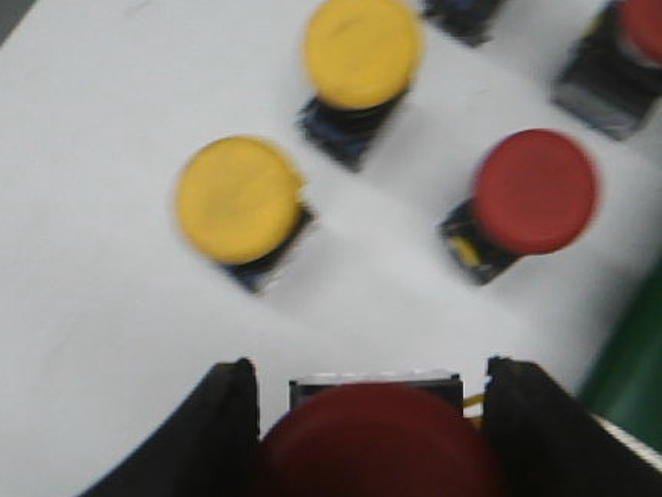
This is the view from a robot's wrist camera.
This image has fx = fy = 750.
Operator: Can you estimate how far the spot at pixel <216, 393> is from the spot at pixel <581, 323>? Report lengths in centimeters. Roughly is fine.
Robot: I get 22 cm.
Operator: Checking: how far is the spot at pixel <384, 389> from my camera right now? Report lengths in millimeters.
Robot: Roughly 104 mm from the viewpoint.
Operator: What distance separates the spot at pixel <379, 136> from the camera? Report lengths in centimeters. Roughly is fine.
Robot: Around 29 cm.
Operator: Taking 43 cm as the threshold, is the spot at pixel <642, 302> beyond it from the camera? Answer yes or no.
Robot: No.
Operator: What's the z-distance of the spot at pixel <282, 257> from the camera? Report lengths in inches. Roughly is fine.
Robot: The spot at pixel <282, 257> sits about 11 in away.
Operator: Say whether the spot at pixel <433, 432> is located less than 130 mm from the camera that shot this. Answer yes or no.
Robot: Yes.
